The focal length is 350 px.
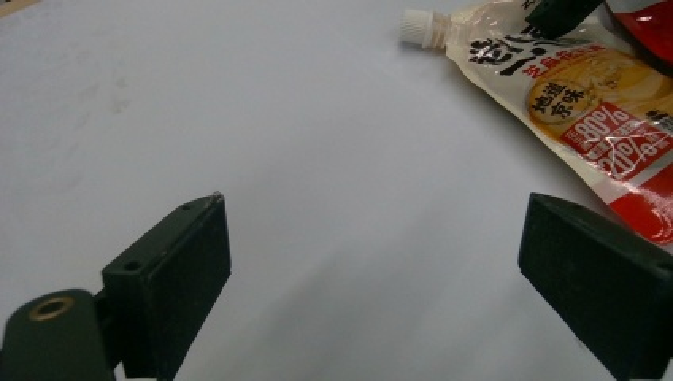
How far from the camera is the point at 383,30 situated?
21.8cm

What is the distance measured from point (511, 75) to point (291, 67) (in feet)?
0.402

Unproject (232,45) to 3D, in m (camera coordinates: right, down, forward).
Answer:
(-0.070, -0.097, 0.229)

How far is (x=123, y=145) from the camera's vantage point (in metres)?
0.190

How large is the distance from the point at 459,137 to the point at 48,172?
0.217 m

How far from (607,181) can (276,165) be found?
0.460 ft

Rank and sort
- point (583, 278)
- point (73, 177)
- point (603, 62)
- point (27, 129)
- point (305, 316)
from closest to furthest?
point (583, 278) → point (305, 316) → point (603, 62) → point (73, 177) → point (27, 129)

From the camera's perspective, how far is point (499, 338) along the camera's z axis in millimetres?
119

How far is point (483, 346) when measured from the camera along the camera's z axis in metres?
0.118

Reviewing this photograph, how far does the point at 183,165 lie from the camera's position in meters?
0.177

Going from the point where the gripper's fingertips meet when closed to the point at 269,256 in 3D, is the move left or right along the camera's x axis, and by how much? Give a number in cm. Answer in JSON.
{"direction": "left", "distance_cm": 3.8}

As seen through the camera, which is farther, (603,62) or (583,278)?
(603,62)

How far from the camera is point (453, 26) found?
0.640 feet

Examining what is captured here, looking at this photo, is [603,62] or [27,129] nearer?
[603,62]

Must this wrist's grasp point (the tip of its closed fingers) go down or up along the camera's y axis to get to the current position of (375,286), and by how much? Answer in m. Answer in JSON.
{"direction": "down", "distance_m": 0.030}

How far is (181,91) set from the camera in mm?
209

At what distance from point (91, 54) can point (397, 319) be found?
26.9 cm

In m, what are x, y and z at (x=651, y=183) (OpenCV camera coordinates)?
(0.117, -0.003, 0.127)

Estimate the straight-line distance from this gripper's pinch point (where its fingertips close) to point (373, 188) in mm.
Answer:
45

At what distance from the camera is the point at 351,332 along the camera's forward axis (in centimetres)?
12.5

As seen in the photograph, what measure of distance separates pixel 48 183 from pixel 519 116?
241 millimetres

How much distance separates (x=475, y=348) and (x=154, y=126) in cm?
19.3

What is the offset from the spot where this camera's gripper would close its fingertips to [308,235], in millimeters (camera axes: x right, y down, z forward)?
(-22, 12, 34)

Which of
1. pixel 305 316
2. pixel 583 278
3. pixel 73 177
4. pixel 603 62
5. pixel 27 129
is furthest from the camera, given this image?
pixel 27 129

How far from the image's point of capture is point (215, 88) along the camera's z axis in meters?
0.207

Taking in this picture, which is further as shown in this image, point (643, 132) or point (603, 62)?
point (603, 62)

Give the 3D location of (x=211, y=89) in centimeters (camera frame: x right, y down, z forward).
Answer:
(-7.5, -6.1, 20.6)
